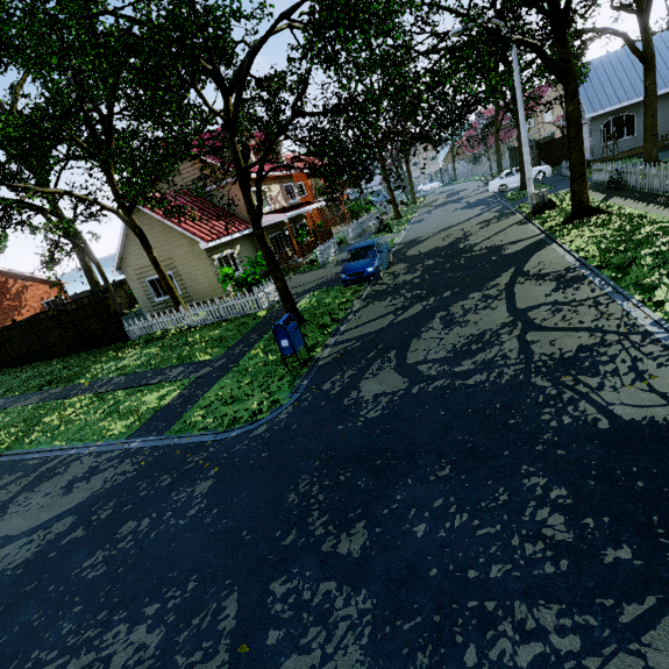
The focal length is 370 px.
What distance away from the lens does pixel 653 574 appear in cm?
307

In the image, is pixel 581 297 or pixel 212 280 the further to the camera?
pixel 212 280

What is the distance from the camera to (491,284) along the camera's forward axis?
35.7ft

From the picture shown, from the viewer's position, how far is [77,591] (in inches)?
196

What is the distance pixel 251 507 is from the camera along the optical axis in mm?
5384

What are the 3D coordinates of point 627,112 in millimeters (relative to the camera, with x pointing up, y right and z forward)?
(14359, 18974, 23795)

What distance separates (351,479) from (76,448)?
790 cm

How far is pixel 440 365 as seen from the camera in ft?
24.4

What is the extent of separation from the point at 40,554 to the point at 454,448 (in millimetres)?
6647

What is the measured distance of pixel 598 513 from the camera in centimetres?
369

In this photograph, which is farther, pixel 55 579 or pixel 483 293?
pixel 483 293

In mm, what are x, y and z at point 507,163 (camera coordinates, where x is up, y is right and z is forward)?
(25120, 25525, 54444)

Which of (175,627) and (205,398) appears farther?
(205,398)

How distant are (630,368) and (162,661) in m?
7.06

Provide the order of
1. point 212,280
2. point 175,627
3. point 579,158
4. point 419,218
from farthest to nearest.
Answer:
point 419,218 → point 212,280 → point 579,158 → point 175,627

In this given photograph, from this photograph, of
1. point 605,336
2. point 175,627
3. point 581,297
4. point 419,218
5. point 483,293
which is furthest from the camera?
point 419,218

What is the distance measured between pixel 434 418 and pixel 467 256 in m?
10.5

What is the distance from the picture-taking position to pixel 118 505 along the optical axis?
21.4 ft

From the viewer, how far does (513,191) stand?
2739 cm

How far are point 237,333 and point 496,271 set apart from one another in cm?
941

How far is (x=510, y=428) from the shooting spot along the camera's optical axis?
5188mm

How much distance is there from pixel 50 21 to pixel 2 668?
42.3ft

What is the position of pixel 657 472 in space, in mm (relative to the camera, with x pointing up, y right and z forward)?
(-1481, 3458, 3880)
